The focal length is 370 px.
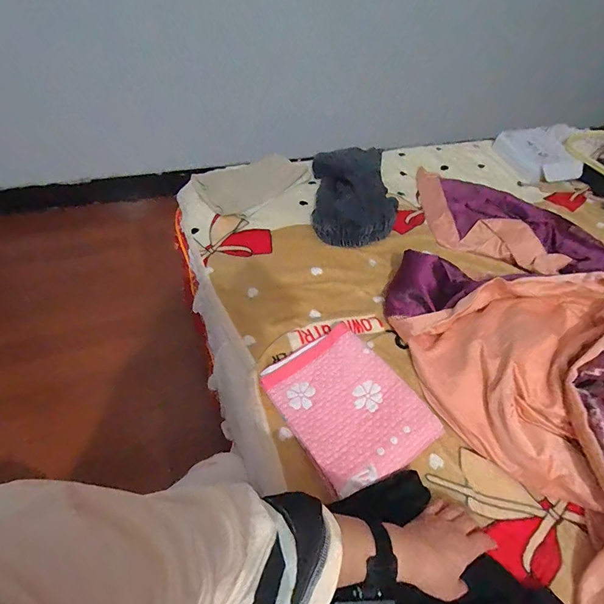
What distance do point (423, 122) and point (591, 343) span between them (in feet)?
6.943

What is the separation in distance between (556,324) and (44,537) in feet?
2.334

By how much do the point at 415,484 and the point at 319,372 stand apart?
0.733 ft

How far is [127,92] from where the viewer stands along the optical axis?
3.580 ft

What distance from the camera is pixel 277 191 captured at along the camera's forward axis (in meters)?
0.996

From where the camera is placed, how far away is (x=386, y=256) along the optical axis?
0.882 meters

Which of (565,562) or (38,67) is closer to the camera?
(565,562)

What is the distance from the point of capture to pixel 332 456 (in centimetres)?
55.9

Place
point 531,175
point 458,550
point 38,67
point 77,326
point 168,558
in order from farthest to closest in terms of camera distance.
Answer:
point 77,326 > point 531,175 > point 38,67 > point 458,550 > point 168,558

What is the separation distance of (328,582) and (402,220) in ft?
2.659

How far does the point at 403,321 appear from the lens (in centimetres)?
69.3

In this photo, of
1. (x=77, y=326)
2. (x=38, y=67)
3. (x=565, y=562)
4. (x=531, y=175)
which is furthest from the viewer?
(x=77, y=326)

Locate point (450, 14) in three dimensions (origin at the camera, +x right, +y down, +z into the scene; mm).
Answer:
(715, -1385, 1808)

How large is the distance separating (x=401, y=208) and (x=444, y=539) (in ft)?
2.581

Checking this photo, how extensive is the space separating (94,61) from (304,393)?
0.860 metres

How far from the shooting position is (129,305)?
1505mm

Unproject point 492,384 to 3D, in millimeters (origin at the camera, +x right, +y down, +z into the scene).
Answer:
(289, 125, 570)

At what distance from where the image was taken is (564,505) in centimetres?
55.0

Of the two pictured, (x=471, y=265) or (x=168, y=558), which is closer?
(x=168, y=558)

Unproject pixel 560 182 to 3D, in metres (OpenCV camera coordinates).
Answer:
(0.804, -0.372, 1.166)

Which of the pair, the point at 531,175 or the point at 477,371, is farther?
the point at 531,175

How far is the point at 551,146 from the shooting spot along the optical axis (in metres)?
1.227

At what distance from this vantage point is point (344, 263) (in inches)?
32.83
